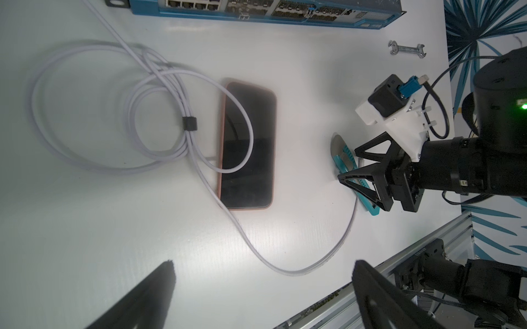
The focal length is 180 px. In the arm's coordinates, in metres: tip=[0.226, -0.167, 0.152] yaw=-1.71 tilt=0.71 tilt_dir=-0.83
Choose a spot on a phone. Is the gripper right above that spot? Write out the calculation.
Phone: pixel (244, 186)
Going straight down, the gripper lands at: (206, 215)
Offset right in the picture: about 0.043 m
Offset up in the picture: about 0.031 m
Picture right, in the arm's axes = (cos(yaw), sin(yaw)) = (cos(-1.71), sin(-1.71)) = (-0.139, -0.990)
Picture up, in the arm's axes = (-sin(yaw), cos(yaw)) = (0.990, -0.139)
Move = offset right * picture right + offset up * picture up = 0.043 * (-0.139, -0.990) + 0.031 * (0.990, -0.139) = (0.025, -0.047) m
New position = tip + move = (0.226, -0.167) + (0.025, -0.047) = (0.251, -0.214) m
Distance to move = sqrt(0.025^2 + (-0.047)^2) = 0.053 m
Lined up (within 0.02 m)? 0.053 >= 0.02, so no
